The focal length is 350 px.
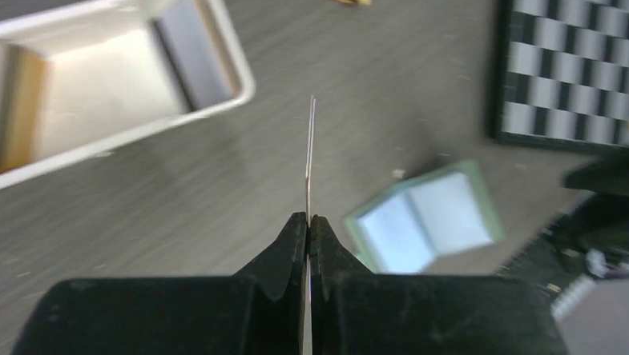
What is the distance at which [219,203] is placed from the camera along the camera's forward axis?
330 mm

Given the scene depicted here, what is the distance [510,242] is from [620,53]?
29.7 centimetres

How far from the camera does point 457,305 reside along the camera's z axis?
0.032 m

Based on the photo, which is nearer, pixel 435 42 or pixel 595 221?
pixel 435 42

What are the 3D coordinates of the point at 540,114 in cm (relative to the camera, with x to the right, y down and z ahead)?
(28.0, -7.8, 42.6)

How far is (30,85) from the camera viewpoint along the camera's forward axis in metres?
0.254

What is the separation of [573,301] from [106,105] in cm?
63.6

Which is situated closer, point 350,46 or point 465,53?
point 350,46

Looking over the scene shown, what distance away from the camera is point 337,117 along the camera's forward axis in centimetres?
36.3

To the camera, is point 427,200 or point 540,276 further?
point 540,276

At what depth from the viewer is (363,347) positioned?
0.099ft

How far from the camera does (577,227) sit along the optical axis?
48.0 centimetres

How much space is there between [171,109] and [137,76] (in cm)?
3.8

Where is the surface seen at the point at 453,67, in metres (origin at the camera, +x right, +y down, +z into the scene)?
(0.163, -0.129, 0.405)

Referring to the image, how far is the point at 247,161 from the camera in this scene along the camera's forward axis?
0.336 metres

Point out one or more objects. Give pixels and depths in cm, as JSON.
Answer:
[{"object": "white tray", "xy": [101, 88], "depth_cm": 28.9}]

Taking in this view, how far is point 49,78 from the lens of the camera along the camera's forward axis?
276 millimetres

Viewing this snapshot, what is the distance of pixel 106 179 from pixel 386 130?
279mm
